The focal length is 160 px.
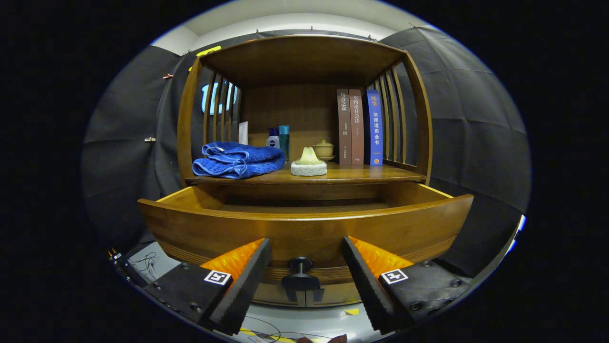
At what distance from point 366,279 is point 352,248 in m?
0.042

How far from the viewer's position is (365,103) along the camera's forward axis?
0.397 metres

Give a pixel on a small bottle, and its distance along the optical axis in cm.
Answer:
(273, 138), 52.2 cm

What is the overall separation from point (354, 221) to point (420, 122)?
0.995 feet

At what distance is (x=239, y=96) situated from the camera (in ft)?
1.671

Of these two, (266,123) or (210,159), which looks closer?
(210,159)

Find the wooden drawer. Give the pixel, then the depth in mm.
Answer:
(304, 228), 136 mm

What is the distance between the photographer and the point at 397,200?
0.343 metres

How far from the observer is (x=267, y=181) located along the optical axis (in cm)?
26.5

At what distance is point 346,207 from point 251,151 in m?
0.280

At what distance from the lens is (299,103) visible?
548mm

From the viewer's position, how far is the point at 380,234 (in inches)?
5.47

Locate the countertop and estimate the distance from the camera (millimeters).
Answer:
(361, 175), 291 millimeters

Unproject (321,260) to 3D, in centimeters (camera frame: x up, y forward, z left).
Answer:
(-9.9, 14.1, -1.4)

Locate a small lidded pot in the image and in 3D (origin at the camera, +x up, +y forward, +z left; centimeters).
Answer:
(324,149), at (10.4, 49.4, -5.2)

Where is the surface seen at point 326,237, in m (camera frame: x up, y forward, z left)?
(-0.066, 0.138, -0.018)

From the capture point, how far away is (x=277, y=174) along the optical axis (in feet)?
1.058

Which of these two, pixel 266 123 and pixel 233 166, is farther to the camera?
pixel 266 123

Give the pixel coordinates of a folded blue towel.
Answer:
(238,159)

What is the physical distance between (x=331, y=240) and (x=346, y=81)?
627mm

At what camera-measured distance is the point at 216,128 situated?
0.384 meters

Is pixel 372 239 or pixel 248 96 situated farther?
pixel 248 96
